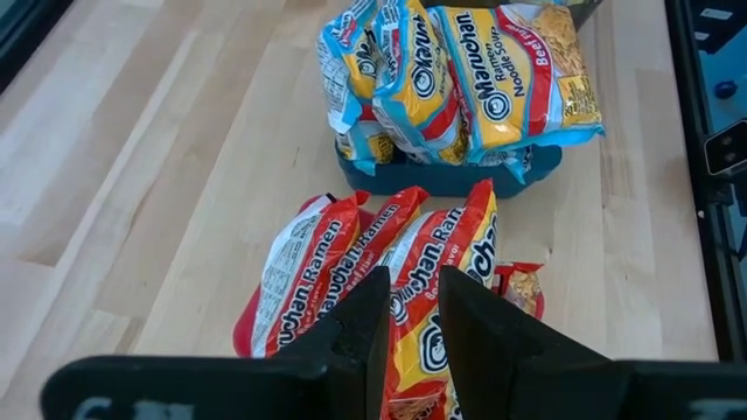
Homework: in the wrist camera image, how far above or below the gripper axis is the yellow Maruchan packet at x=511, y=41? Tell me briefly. Roughly 3.2 inches up.
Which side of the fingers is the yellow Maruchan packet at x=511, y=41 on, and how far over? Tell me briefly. For the yellow Maruchan packet at x=511, y=41: 3.7 inches right.
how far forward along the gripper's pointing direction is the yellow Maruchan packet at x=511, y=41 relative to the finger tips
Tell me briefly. About 9.0 inches, forward only.
